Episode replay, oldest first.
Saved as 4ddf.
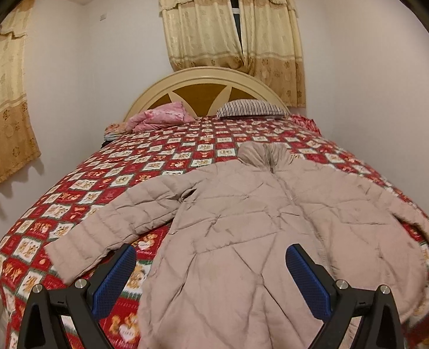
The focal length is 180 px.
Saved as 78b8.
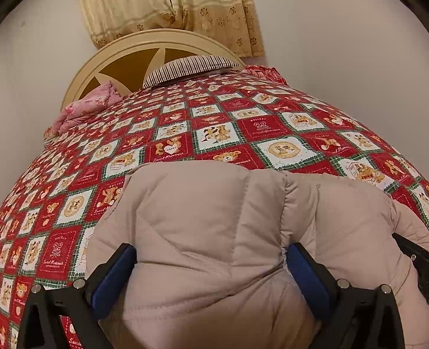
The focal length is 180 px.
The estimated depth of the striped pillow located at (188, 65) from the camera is 99.7 cm.
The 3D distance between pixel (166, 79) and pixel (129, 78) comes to 47.4 cm.
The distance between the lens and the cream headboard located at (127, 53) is 106.8 cm.
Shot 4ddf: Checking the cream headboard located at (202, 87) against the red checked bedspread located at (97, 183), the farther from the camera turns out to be the cream headboard.
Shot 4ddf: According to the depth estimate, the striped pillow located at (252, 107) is 147.0 cm from the camera.
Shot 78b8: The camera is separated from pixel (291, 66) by 139.9 cm.
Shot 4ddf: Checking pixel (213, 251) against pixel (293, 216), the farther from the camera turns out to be pixel (293, 216).
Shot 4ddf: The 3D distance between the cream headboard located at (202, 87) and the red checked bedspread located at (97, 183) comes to 149.2 cm.
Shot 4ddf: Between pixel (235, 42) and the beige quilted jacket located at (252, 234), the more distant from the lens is pixel (235, 42).
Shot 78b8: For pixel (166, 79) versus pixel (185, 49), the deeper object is pixel (185, 49).
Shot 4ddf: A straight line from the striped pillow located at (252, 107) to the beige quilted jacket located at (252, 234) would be 141.6 cm long.
